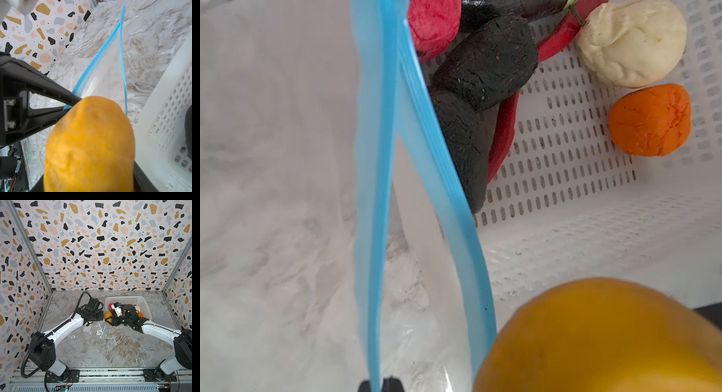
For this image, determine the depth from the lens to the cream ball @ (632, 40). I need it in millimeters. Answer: approximately 327 millimeters
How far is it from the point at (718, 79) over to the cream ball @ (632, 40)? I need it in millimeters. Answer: approximately 97 millimeters
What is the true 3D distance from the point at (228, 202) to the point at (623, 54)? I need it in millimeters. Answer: approximately 327 millimeters
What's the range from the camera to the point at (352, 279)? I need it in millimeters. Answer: approximately 242 millimeters
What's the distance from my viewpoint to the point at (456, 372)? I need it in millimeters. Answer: approximately 279 millimeters
